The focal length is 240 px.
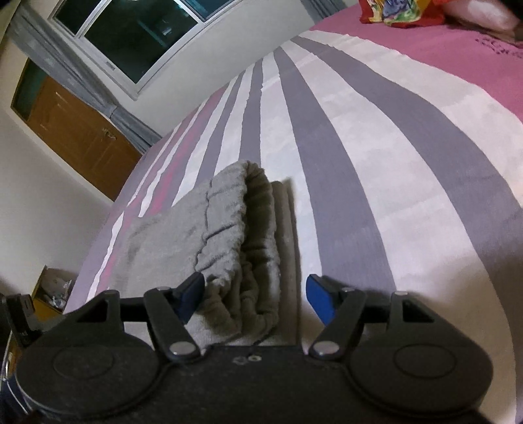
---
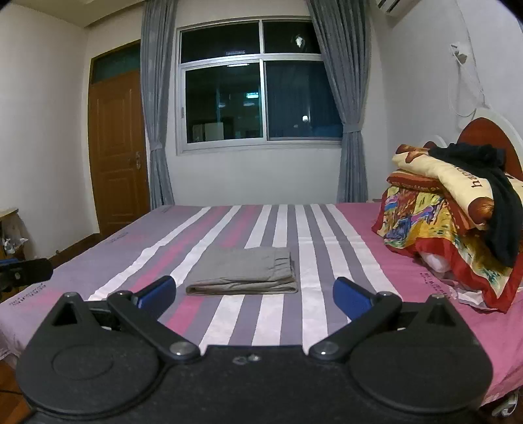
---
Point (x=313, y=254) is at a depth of 32.4 inches.
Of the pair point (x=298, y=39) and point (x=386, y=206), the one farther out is point (x=298, y=39).
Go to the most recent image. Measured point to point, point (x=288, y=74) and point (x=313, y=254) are 79.0 inches apart.
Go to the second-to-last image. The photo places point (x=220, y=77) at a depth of 64.7 inches.
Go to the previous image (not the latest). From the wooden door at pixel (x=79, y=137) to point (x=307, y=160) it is 101.0 inches.
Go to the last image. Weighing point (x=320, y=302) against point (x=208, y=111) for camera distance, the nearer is point (x=320, y=302).
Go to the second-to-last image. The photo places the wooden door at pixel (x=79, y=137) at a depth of 72.0 inches.
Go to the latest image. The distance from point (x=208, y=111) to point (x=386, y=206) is 75.0 inches.
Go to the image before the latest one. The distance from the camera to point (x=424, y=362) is 1.7 inches.
